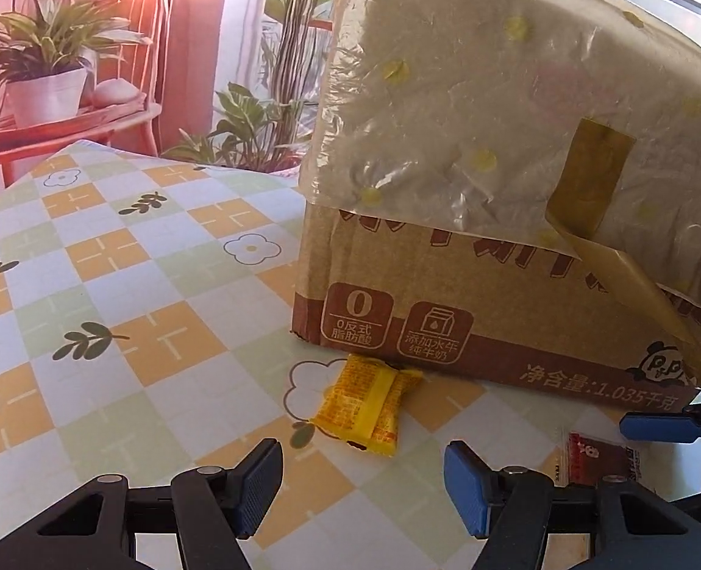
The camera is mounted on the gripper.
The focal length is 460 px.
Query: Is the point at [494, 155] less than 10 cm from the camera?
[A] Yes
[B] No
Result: B
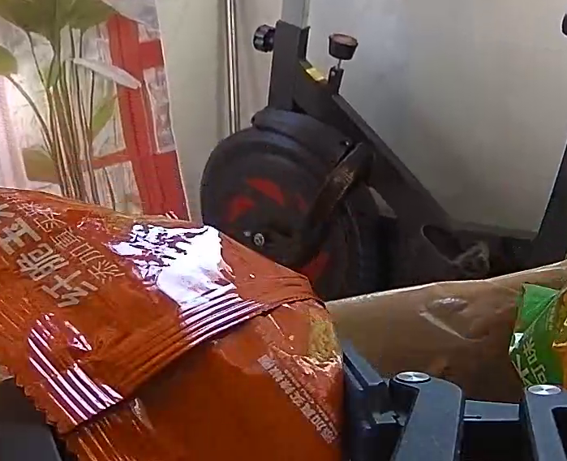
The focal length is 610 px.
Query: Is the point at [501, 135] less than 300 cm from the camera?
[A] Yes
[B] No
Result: A
